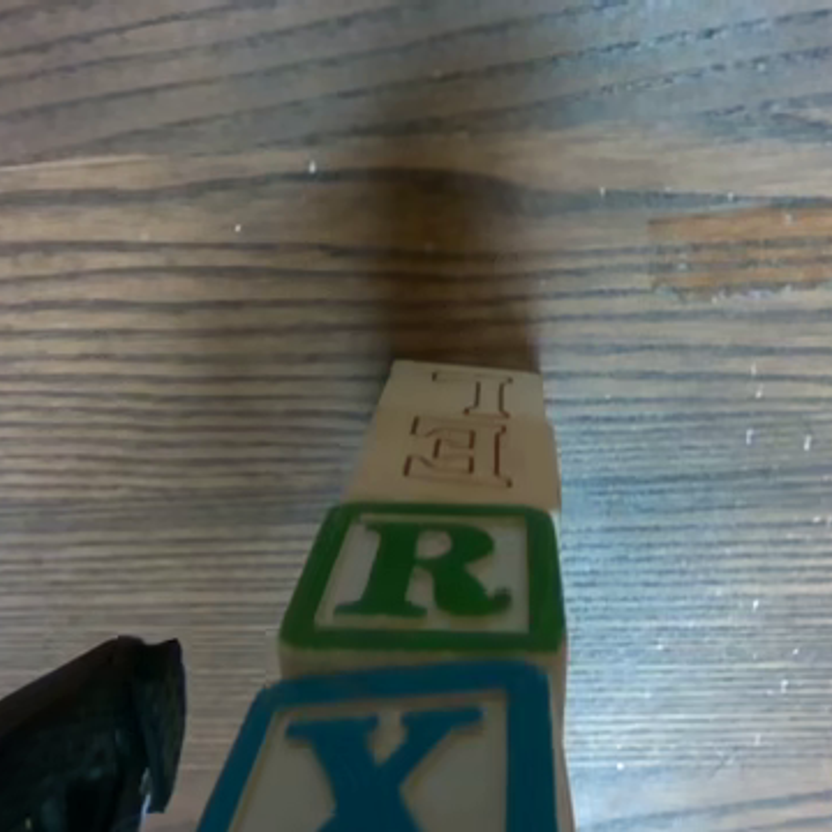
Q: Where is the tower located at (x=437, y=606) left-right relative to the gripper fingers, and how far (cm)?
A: Left: 0.5 cm
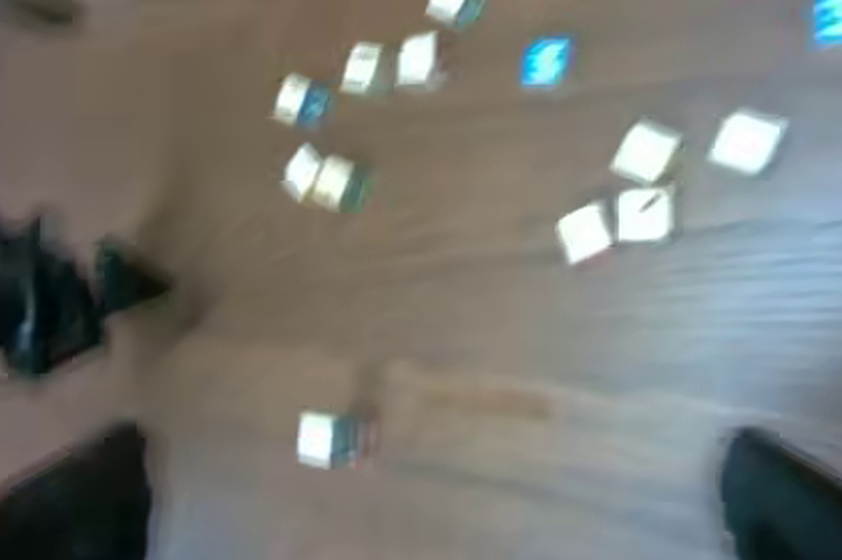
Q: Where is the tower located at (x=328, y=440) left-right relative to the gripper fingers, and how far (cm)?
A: Left: 9.8 cm
